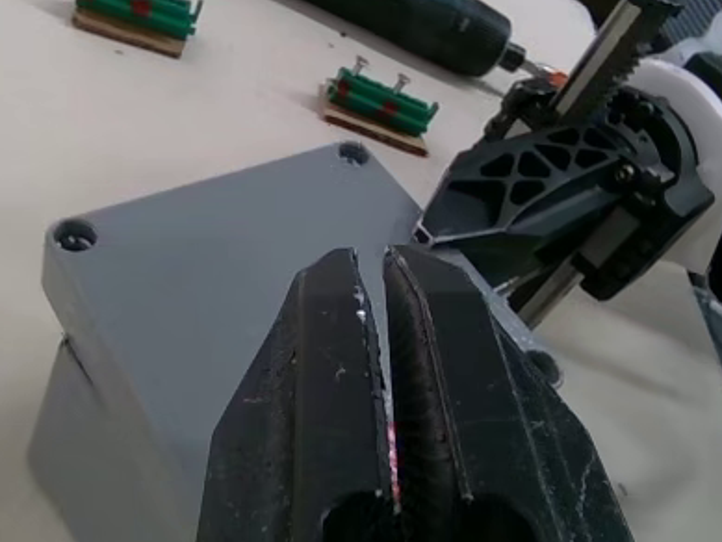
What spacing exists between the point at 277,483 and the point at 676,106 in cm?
21.3

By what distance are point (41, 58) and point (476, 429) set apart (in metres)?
0.228

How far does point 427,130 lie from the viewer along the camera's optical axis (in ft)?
1.127

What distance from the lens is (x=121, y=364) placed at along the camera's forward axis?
0.388 feet

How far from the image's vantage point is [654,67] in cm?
23.4

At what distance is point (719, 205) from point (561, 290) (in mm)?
52

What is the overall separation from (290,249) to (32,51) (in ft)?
0.507

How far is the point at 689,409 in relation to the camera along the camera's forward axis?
29.3cm

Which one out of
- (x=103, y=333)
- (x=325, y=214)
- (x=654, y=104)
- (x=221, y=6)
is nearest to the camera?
(x=103, y=333)

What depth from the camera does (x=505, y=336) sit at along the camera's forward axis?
77 millimetres

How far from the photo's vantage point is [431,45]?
0.387m

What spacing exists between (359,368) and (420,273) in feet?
0.057

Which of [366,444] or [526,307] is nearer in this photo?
[366,444]

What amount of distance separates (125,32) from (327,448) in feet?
0.814

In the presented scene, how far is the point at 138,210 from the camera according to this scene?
0.444 feet

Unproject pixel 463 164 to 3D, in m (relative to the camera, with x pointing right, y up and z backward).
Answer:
(0.024, 0.025, -0.173)

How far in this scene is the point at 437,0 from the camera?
0.376 m

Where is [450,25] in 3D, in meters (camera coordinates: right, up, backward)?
(0.047, 0.130, -0.380)

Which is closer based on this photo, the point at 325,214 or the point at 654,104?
the point at 325,214

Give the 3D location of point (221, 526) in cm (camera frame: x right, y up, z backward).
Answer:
(-1.1, -2.1, -6.0)

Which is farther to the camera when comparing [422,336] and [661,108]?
[661,108]

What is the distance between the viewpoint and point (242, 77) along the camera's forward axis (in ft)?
0.962

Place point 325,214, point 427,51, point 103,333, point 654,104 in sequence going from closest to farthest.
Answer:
point 103,333
point 325,214
point 654,104
point 427,51
